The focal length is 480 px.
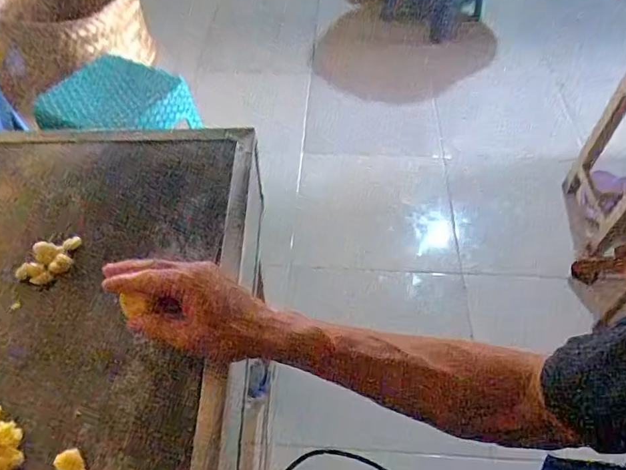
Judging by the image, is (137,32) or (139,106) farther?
(137,32)

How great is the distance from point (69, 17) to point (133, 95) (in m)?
0.539

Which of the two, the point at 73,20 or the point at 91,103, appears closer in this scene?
the point at 91,103

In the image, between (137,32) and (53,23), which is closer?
(53,23)

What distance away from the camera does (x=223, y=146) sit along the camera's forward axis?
61.6 centimetres

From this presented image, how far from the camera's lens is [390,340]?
17.12 inches

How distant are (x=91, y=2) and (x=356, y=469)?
148.8cm

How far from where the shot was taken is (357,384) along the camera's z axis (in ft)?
1.432

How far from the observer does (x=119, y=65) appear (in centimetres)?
114.9

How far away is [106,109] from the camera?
3.748 ft

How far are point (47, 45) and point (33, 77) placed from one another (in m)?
0.181

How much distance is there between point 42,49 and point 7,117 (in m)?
0.562

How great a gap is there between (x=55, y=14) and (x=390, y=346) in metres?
1.530

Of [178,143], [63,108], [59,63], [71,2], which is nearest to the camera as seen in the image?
[178,143]

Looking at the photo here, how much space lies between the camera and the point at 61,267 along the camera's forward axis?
1.646 feet

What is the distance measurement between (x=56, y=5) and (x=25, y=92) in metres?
0.457

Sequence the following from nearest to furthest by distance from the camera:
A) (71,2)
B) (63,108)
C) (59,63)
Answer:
(63,108)
(71,2)
(59,63)

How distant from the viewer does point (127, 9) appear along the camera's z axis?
61.73 inches

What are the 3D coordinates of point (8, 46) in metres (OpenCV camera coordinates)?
(-1.024, -0.633, 1.631)

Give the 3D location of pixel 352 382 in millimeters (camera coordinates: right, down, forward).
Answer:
(36, 134, 437)

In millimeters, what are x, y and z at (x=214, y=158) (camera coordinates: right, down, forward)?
(-127, -98, 623)

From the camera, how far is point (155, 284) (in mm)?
417

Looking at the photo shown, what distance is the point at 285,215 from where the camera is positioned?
3.030 ft
